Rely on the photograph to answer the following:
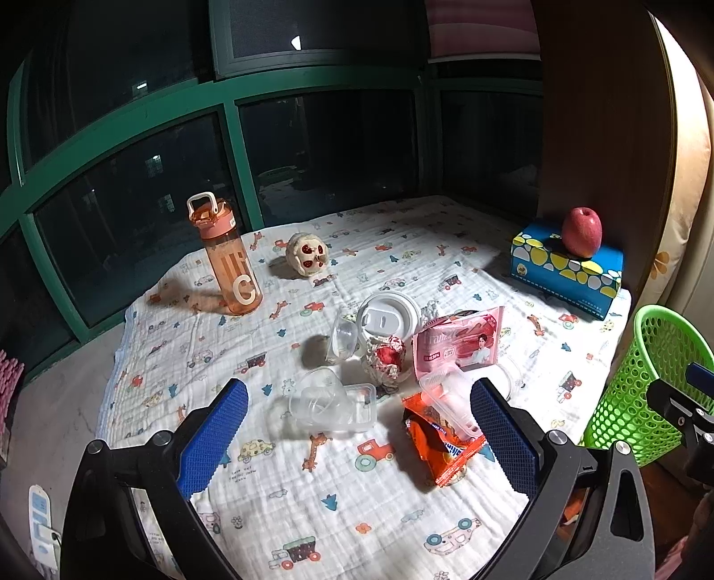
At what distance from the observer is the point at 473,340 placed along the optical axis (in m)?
0.315

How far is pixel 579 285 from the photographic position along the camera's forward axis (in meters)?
0.360

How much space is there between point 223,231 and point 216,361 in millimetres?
212

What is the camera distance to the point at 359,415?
308 millimetres

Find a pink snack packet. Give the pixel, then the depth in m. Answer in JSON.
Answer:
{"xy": [460, 341], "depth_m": 0.313}

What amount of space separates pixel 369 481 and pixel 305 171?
2.351 ft

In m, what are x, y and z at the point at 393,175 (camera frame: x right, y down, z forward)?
(0.122, -0.424, 0.833)

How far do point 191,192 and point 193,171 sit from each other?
0.052m

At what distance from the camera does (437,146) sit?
2.694 feet

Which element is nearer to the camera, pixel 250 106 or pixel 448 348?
pixel 448 348

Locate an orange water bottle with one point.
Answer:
(230, 257)

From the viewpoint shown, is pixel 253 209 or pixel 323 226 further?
pixel 323 226

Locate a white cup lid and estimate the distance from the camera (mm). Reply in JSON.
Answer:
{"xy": [386, 315], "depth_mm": 370}

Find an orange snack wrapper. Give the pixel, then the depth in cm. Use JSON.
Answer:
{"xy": [440, 440], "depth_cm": 23.4}

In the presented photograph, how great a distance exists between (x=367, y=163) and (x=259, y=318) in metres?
0.577

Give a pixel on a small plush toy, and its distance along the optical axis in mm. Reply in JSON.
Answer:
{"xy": [306, 254], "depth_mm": 533}

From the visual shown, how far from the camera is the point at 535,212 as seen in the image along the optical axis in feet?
2.098

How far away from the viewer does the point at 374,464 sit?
10.09 inches

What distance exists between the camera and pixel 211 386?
14.30 inches

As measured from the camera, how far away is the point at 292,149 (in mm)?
629

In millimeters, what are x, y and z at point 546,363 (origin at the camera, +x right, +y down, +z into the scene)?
(266, 84, 312)

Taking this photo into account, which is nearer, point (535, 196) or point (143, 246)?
point (143, 246)

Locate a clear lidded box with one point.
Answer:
[449, 397]
